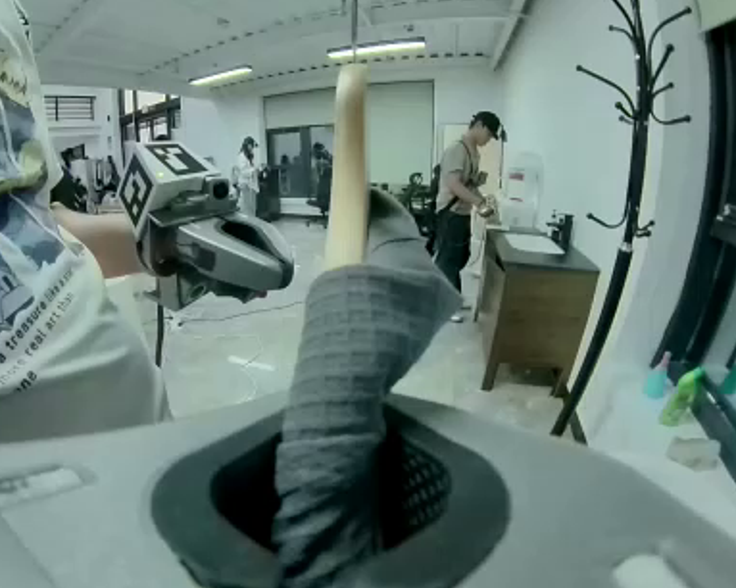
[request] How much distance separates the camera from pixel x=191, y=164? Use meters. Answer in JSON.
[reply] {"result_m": 0.23}
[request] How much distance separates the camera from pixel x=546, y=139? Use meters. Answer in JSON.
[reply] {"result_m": 1.93}
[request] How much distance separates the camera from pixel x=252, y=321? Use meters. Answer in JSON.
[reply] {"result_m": 2.14}
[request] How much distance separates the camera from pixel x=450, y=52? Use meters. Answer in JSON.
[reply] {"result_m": 3.46}
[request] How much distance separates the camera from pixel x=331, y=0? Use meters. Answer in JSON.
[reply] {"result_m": 2.01}
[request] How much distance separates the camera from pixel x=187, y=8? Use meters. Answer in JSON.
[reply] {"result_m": 1.69}
